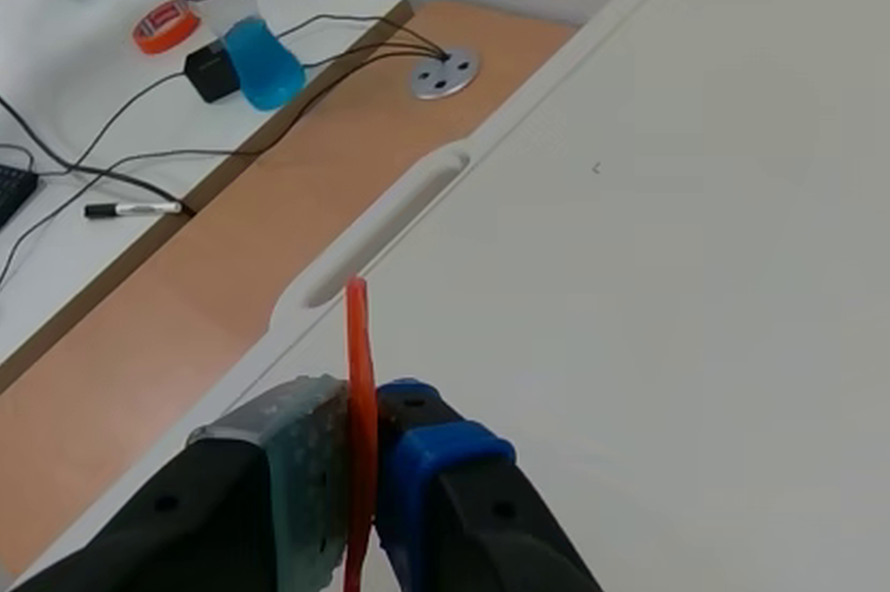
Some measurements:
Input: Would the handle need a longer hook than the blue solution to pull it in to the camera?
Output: no
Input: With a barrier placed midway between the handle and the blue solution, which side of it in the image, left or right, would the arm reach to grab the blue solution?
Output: left
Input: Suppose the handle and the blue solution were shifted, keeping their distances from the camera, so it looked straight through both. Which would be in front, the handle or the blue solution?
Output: the handle
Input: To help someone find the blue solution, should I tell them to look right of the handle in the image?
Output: no
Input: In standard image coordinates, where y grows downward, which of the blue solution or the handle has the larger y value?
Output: the handle
